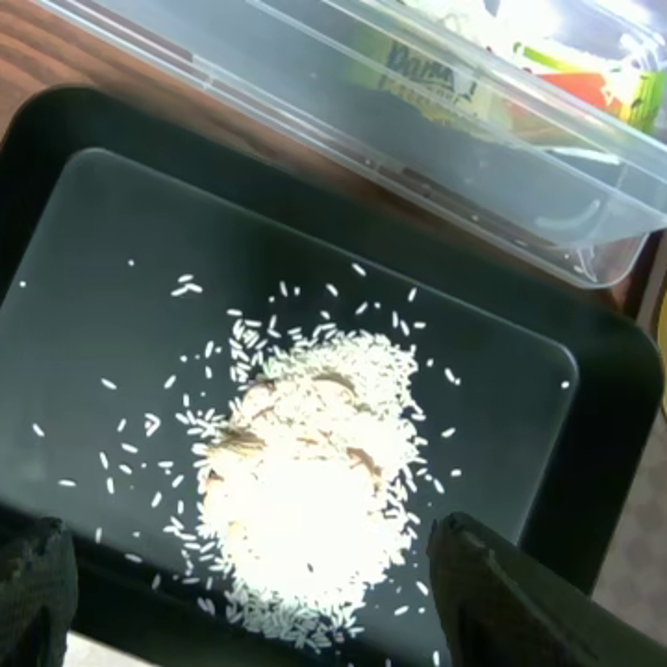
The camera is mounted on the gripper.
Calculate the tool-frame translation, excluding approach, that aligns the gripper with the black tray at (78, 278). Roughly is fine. 7 centimeters to the left / 2 centimeters down
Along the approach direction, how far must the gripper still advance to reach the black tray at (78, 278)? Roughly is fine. 17 centimeters
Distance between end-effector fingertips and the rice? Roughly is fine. 16 centimeters
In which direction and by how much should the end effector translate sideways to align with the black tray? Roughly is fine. 7 centimeters to the left
